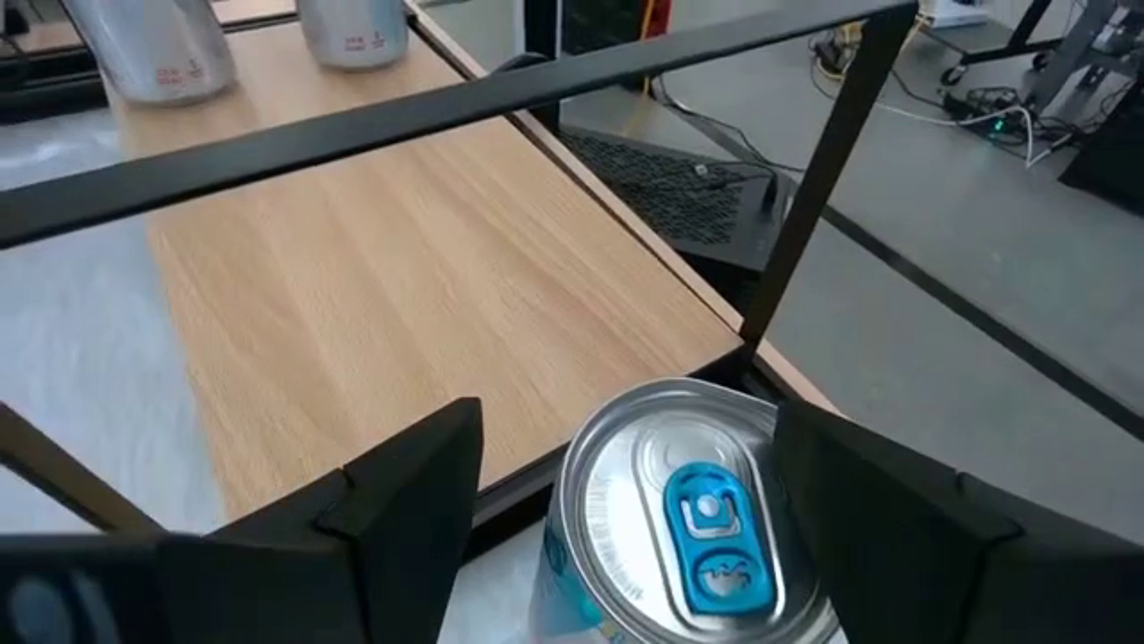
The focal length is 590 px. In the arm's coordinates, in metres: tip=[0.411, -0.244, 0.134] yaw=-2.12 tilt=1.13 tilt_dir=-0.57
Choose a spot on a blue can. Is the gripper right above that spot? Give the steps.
Blue can: pixel (689, 519)
Going straight down, the gripper lands at: (635, 439)
Offset right in the picture ≈ 0.009 m
Offset up in the picture ≈ -0.016 m
Picture right, in the arm's axes = (cos(yaw), sin(yaw)) = (cos(-2.12), sin(-2.12)) = (-0.522, -0.853)
Picture up, in the arm's axes = (-sin(yaw), cos(yaw)) = (0.853, -0.522)
Move = offset right · picture right + offset up · picture up = 0.009 · (-0.522, -0.853) + (-0.016) · (0.853, -0.522) = (-0.018, 0.001) m
Target = tip + move = (0.411, -0.244) + (-0.018, 0.001) = (0.393, -0.243) m
Distance to move = √((-0.018)² + 0.001²) = 0.018 m
Lined up (within 0.02 m)? 0.018 < 0.02, so yes
